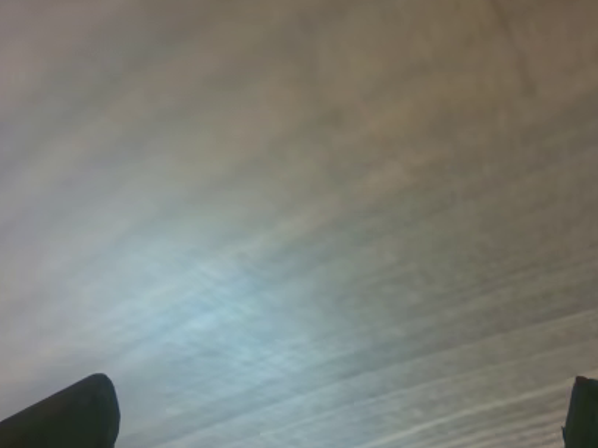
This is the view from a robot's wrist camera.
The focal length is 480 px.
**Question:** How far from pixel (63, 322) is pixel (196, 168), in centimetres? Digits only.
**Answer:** 15.5

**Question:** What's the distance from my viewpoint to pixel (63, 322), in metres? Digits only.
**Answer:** 0.356

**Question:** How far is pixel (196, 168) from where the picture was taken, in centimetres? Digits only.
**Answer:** 30.8

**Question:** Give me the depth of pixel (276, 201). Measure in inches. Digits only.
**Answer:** 11.0

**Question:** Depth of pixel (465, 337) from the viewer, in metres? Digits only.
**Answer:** 0.229

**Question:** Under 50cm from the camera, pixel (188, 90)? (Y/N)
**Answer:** Y

